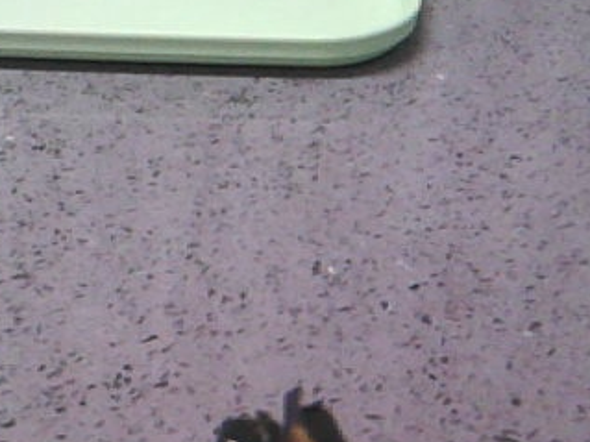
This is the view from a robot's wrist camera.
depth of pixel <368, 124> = 11 inches
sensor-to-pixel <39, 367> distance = 7 inches
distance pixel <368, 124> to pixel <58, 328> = 5 inches
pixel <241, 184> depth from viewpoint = 10 inches
